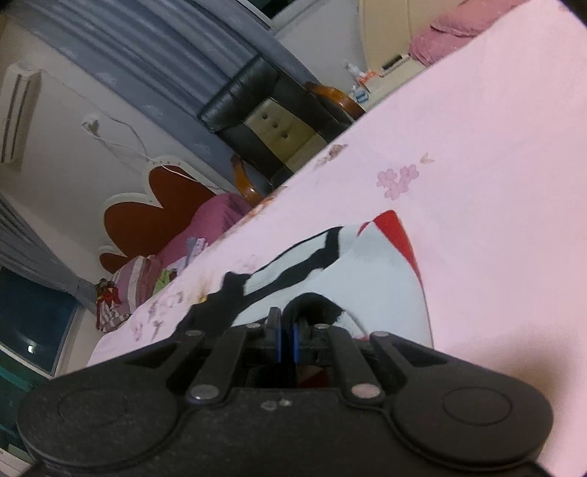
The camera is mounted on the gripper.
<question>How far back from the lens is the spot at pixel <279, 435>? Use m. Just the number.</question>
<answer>0.04</answer>
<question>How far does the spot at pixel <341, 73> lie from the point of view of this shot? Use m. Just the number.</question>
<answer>1.23</answer>
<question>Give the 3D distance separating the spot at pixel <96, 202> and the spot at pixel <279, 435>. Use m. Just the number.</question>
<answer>2.22</answer>
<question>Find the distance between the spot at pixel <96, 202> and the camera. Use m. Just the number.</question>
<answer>1.66</answer>
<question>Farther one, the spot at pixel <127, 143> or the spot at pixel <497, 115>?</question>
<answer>spot at pixel <127, 143></answer>
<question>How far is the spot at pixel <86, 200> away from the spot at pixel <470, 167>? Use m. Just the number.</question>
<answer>2.28</answer>
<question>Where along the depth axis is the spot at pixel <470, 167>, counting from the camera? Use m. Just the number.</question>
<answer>0.15</answer>
